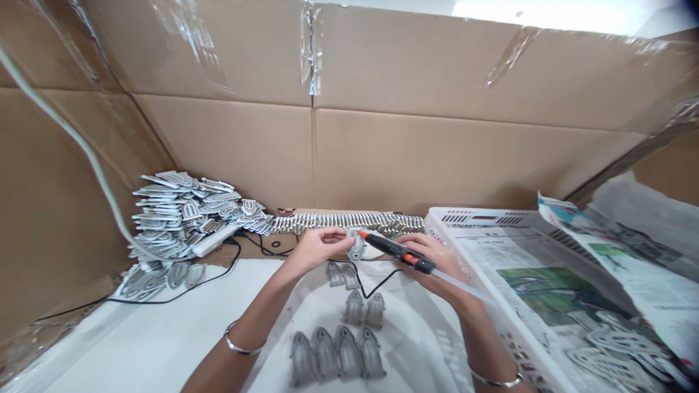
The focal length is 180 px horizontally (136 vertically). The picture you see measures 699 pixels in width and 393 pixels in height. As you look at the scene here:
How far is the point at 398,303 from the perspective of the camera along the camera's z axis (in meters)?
0.39

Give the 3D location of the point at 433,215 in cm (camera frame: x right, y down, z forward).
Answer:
(23.7, 7.1, 50.6)

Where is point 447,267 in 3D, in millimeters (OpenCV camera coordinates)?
(130, 126, 238)

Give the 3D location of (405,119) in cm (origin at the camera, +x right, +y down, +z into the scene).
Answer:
(12.1, -22.4, 39.2)

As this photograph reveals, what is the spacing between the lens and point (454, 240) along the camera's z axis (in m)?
0.42

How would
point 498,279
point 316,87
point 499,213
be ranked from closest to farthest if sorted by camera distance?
point 316,87, point 498,279, point 499,213

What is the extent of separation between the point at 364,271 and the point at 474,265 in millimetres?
246

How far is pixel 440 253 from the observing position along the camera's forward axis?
249 mm

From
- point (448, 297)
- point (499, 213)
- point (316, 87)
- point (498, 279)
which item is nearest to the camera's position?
point (448, 297)

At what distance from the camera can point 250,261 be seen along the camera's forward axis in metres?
0.45

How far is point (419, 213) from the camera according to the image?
2.023 ft

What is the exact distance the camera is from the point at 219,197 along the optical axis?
17.23 inches

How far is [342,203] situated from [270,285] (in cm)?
36.2

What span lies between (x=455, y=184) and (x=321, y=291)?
0.53 m

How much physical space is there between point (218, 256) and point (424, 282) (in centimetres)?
49.7

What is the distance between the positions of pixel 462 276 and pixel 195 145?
618 mm

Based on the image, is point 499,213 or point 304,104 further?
point 499,213

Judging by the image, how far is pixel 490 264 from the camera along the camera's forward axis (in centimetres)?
45.2

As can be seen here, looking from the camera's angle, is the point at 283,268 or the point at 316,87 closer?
the point at 283,268

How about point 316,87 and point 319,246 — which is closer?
point 319,246

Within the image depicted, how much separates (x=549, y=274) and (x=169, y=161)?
1.00 m

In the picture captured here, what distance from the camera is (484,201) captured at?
59.8 cm

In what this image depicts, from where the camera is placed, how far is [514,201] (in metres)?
0.61
